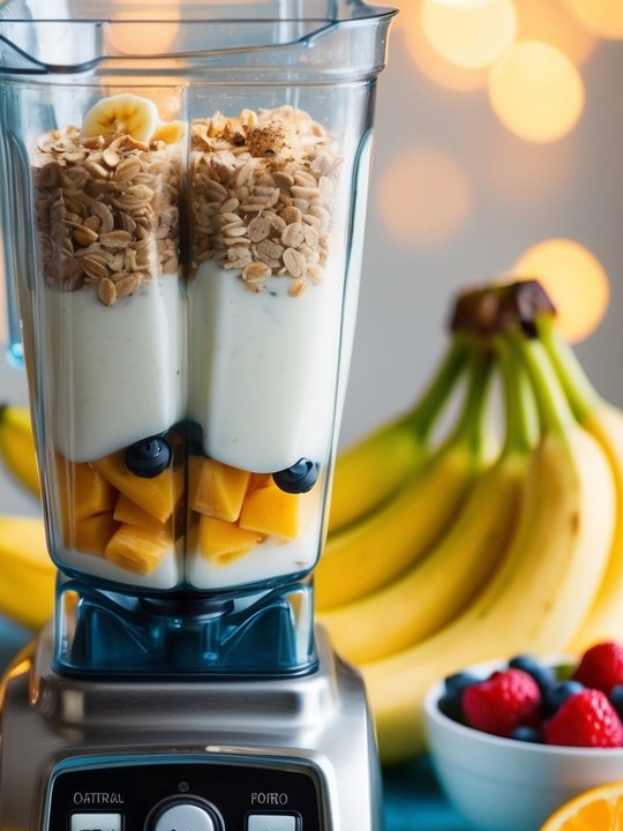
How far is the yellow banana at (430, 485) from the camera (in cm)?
119.8
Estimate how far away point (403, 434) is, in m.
1.25
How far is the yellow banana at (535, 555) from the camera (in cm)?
108.2
